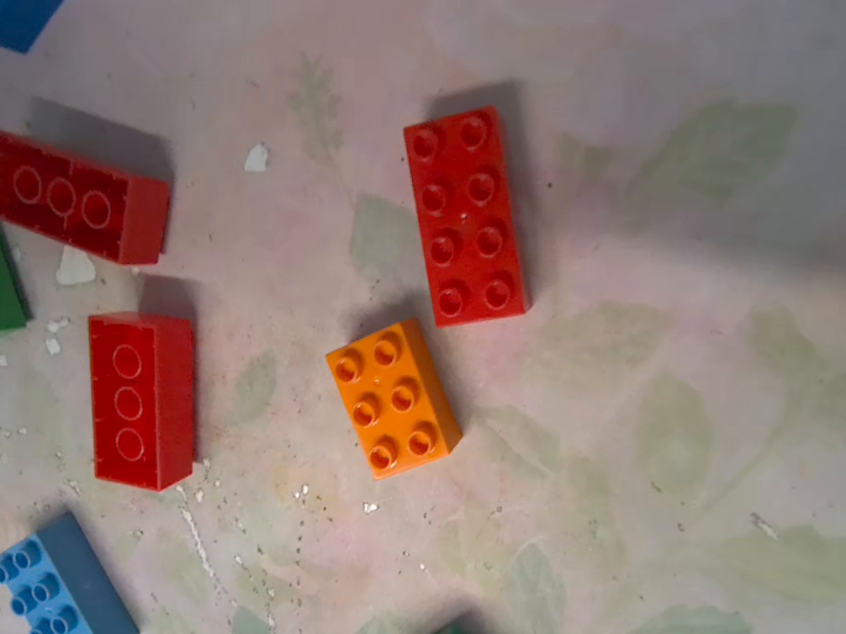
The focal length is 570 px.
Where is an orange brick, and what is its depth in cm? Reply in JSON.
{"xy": [386, 375], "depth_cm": 20.8}
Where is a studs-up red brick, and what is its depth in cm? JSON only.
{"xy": [453, 147], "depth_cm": 19.1}
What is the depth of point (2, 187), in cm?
23.0
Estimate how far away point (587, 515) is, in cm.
22.0
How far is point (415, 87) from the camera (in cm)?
20.9
